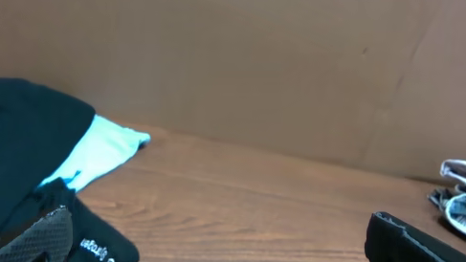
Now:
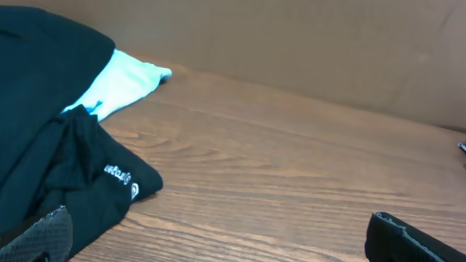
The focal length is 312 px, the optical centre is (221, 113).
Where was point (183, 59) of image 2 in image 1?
[160, 121]
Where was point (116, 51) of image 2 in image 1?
[96, 117]
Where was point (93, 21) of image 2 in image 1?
[74, 89]
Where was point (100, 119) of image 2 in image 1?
[78, 189]
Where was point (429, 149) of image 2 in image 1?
[400, 203]
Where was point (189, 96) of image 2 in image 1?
[168, 160]
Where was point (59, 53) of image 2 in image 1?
[40, 122]
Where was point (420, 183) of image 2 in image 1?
hidden
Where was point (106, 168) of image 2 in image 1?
[83, 243]
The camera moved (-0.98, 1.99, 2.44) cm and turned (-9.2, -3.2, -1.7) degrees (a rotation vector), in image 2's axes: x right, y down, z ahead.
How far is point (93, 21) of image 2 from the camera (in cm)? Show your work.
Same point in image 1: (74, 89)
Lens distortion: small
With the camera's turn undone = (74, 89) rotated by (9.2, 3.2, 1.7) degrees = (93, 35)
Parallax in y = 35 - 21 = 14 px
Pixels from centre = 35 - 113 = -78 px
Depth = (focal length * move down - pixels from centre * move ahead) / parallax = (312 * 1.99 - (-78) * 2.44) / 14 = (620.88 - (-190.32)) / 14 = 811.2 / 14 = 57.9 cm
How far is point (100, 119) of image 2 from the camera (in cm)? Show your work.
Same point in image 1: (78, 189)
Lens distortion: small
With the camera's turn undone = (78, 189) rotated by (9.2, 3.2, 1.7) degrees = (100, 133)
Parallax in y = 133 - 119 = 14 px
Pixels from centre = 133 - 113 = 20 px
Depth = (focal length * move down - pixels from centre * move ahead) / parallax = (312 * 1.99 - 20 * 2.44) / 14 = (620.88 - 48.8) / 14 = 572.08 / 14 = 40.9 cm
